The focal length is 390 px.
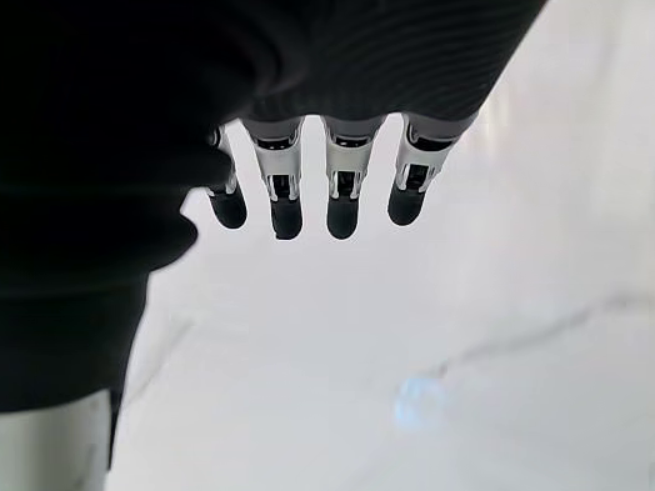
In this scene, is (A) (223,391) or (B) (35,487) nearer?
(B) (35,487)

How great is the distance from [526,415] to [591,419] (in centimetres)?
6.2

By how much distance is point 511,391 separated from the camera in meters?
0.463

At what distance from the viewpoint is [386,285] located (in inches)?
21.67

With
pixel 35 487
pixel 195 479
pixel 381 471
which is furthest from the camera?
pixel 195 479

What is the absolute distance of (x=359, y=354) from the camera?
547mm

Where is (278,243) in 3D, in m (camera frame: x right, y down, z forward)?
(-0.080, -0.003, 0.640)

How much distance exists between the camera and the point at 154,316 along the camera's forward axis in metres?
0.725

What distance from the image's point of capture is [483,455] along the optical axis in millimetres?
460

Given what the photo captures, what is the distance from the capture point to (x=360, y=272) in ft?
1.873

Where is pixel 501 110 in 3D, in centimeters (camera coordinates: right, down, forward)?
(22.2, -17.0, 53.5)

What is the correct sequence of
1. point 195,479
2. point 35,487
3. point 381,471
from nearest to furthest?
point 35,487 < point 381,471 < point 195,479

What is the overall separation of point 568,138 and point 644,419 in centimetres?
32.2

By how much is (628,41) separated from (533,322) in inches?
13.45

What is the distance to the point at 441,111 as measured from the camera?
7.9 centimetres

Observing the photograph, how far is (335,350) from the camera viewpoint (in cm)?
56.2

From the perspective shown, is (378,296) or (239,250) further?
(239,250)

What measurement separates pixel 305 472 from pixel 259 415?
0.359 feet

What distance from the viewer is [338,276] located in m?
0.584

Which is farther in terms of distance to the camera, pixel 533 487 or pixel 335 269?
pixel 335 269

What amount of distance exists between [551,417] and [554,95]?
38.2cm

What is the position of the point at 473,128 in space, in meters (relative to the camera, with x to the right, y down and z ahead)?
(0.190, -0.152, 0.545)

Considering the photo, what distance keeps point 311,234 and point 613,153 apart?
0.385 meters
